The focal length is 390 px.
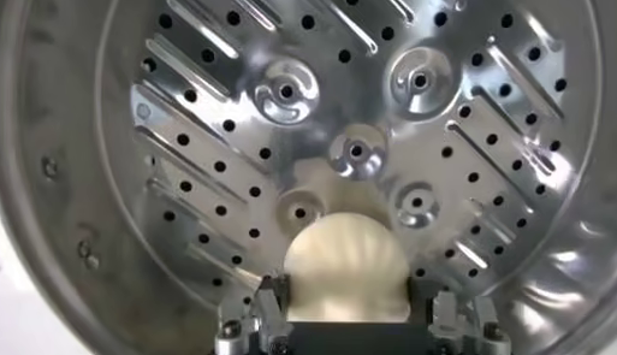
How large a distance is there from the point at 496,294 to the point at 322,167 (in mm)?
143

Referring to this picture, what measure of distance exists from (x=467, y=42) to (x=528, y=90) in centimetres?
4.6

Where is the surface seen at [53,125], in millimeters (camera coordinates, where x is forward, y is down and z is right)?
(180, -23, -112)

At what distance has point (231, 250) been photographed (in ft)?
0.827

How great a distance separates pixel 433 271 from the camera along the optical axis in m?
0.254

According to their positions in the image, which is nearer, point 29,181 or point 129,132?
point 29,181

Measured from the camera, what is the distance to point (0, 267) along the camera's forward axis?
416mm

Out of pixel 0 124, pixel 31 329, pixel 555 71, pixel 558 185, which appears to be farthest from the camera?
pixel 31 329

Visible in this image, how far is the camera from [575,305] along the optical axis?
203mm

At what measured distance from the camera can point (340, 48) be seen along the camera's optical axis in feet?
0.675

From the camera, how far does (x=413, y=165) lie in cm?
23.0

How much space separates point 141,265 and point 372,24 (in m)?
0.188

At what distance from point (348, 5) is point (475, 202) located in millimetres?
137

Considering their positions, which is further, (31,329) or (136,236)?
(31,329)

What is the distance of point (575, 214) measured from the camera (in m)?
0.228

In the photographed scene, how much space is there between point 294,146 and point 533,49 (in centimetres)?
14.0

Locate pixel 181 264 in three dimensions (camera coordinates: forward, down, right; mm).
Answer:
(255, 56, -81)

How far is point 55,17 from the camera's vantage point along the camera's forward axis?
0.519ft

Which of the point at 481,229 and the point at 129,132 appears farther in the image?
the point at 481,229

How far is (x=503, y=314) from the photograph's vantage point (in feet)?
0.770

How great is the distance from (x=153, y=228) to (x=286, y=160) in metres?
0.093

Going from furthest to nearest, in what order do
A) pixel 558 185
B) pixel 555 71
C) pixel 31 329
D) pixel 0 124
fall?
pixel 31 329
pixel 558 185
pixel 555 71
pixel 0 124

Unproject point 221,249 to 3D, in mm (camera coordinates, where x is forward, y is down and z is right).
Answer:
(251, 46, -55)
